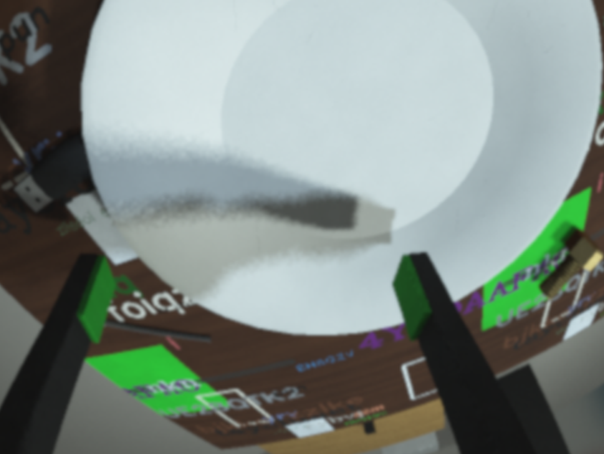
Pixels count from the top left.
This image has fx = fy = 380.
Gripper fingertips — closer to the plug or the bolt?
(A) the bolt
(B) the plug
B

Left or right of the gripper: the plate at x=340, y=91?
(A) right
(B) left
A

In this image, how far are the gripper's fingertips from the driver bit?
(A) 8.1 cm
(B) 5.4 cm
A

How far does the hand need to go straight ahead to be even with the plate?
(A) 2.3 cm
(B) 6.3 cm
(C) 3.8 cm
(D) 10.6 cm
A

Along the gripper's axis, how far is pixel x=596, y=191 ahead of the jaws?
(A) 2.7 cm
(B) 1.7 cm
A

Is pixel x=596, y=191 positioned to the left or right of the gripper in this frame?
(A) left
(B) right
B

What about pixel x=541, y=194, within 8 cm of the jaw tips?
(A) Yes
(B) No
B

